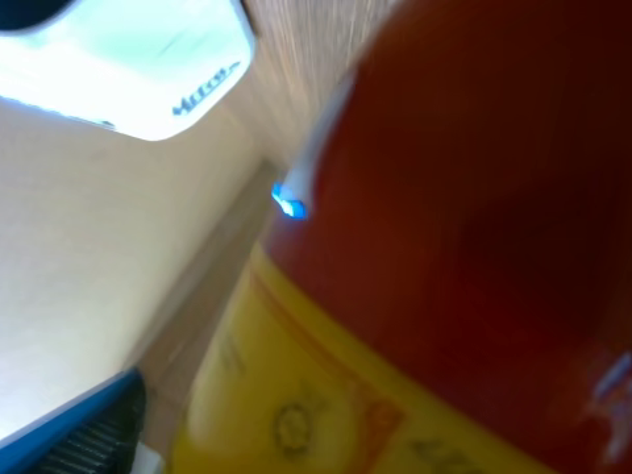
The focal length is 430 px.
Question: What's the distance to the spot at pixel (506, 220) from the camera position? I need it in metres.
Answer: 0.061 m

Question: How far are the spot at pixel (452, 186) and the spot at pixel (554, 275) from each other? I need it in metres.
Answer: 0.020 m

Question: Tell me which of the spot at pixel (452, 186) and the spot at pixel (13, 358) is more distant from the lens.
Answer: The spot at pixel (13, 358)

Question: What depth does the camera see the spot at pixel (554, 275) at? I need it in metres.
Answer: 0.061 m

Question: Is the gap between the camera and the spot at pixel (523, 183) smaller than 0.04 m? Reply YES or NO.
Answer: NO

